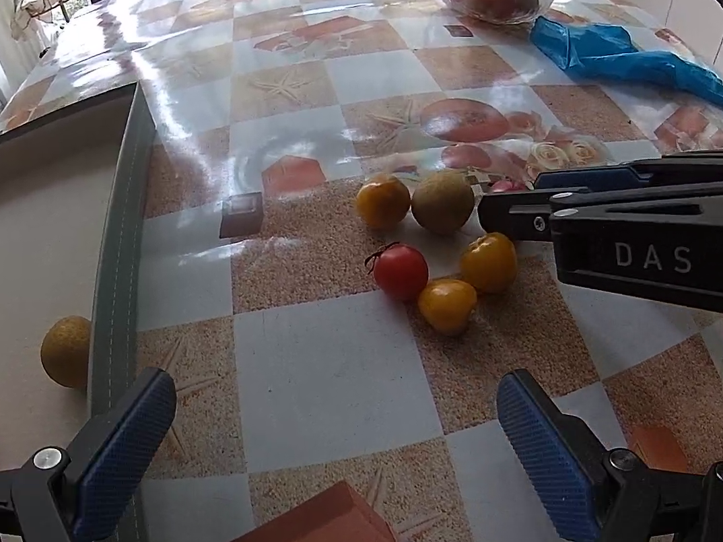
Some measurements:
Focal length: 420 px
Is the red tomato at pixel (x=400, y=270) less than 0.04 m wide from edge to edge?
A. Yes B. No
-> A
If the tan round fruit at pixel (x=67, y=343) marks the destination, how far should the red tomato at pixel (x=400, y=270) travel left/right, up/down and forward/back as the camera sees it?
A. left: 0.12 m, down: 0.03 m and back: 0.02 m B. right: 0.12 m, up: 0.03 m and back: 0.02 m C. left: 0.12 m, up: 0.03 m and back: 0.02 m D. right: 0.12 m, down: 0.03 m and back: 0.02 m
-> A
in this photo, which way does the yellow tomato at pixel (x=490, y=260) have to slide to end up at the tan round fruit at pixel (x=67, y=343): right or left?
A. right B. left
-> B
